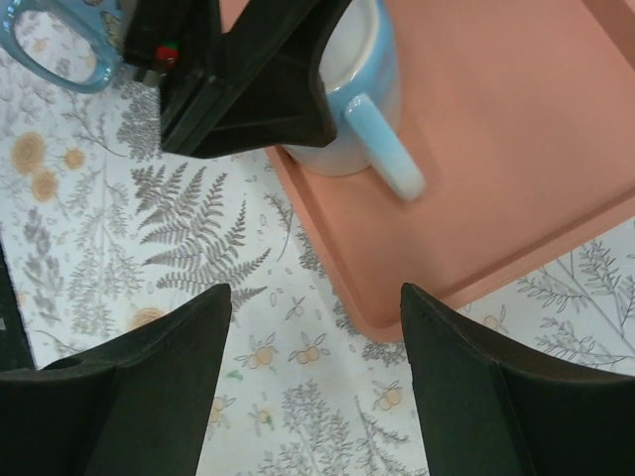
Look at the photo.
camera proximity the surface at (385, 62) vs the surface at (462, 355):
the surface at (462, 355)
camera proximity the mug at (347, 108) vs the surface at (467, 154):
the mug at (347, 108)
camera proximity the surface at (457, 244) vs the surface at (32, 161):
the surface at (457, 244)
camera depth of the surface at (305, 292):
28.1 centimeters
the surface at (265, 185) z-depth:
29.8 centimeters
